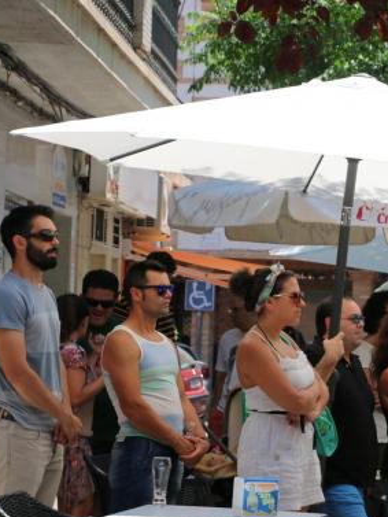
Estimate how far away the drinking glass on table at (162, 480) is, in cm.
1331.0
